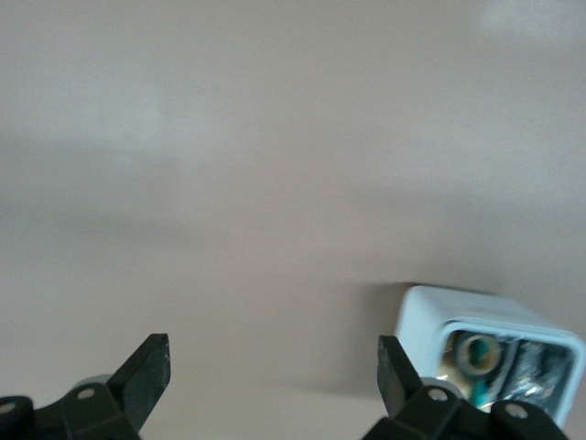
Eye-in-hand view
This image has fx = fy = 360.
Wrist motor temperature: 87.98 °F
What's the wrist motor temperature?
87.98 °F
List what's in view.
A pale container, a ring-shaped item and shiny clear wrapping inside it, two black gripper fingers and a plain light surface.
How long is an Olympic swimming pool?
50 metres
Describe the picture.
Two black gripper fingers reach over a smooth, light surface, with a pale open container of mixed items at the lower right.
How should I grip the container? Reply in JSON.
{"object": "pale container", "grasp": "pinch one side wall at the rim", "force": "gentle", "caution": "keep it level so the contents don't spill"}
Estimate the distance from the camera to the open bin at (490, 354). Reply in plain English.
In this image, the depth of the open bin at (490, 354) is roughly 36.0 cm.
